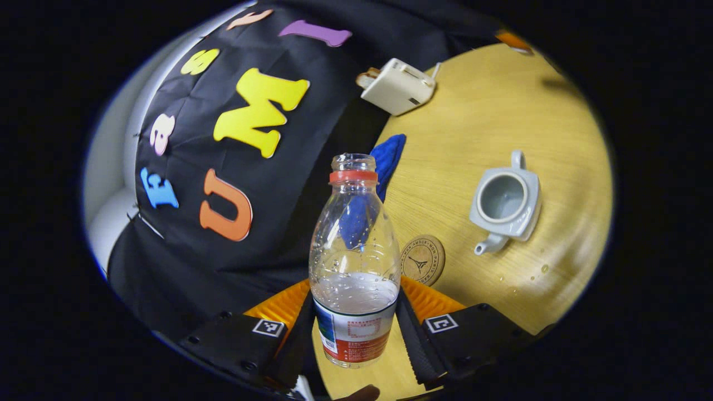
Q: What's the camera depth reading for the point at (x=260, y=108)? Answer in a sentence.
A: From the viewpoint of this photo, the point at (x=260, y=108) is 0.459 meters away.
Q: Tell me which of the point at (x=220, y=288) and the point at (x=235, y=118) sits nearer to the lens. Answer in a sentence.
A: From the camera's viewpoint, the closer of the point at (x=220, y=288) and the point at (x=235, y=118) is the point at (x=235, y=118).
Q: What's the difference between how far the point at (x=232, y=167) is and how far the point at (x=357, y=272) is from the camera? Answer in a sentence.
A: The additional distance from the camera to the point at (x=232, y=167), beyond the point at (x=357, y=272), is 0.439 meters.
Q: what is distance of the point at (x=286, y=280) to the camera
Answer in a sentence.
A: The distance from the camera to the point at (x=286, y=280) is 0.707 meters.
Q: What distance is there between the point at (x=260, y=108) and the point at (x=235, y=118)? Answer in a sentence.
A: The point at (x=235, y=118) lies at a distance from the point at (x=260, y=108) of about 0.110 meters.
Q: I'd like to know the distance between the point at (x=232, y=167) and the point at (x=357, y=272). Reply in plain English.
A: Straight-line distance, the point at (x=232, y=167) to the point at (x=357, y=272): 0.663 meters.
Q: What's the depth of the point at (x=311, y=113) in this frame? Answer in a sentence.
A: The camera is separated from the point at (x=311, y=113) by 0.496 meters.
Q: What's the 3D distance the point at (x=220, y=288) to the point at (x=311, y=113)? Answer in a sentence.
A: Measured point to point, the point at (x=220, y=288) and the point at (x=311, y=113) are 0.902 meters apart.
